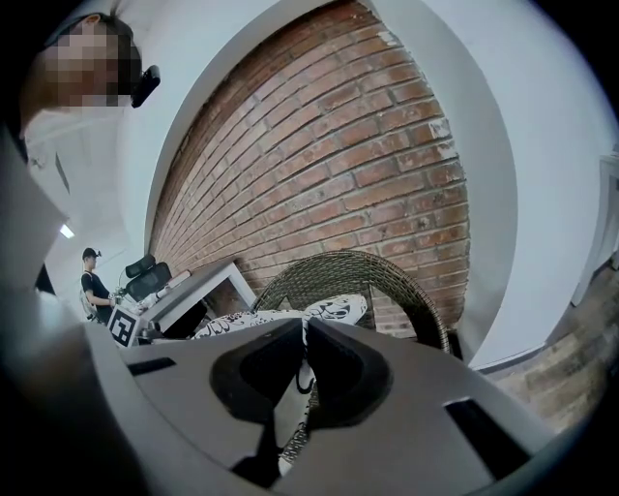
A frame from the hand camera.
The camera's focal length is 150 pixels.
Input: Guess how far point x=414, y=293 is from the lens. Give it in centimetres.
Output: Point x=414, y=293 sits about 25.6 cm away.
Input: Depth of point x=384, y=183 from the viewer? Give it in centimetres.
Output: I'd estimate 36.1 cm.
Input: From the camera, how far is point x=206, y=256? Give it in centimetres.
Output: 92.3 cm, roughly.
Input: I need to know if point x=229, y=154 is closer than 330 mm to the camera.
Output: no
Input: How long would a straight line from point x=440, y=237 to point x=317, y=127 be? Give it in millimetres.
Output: Around 489 mm.
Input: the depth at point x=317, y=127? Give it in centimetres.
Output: It's about 35.3 cm away.
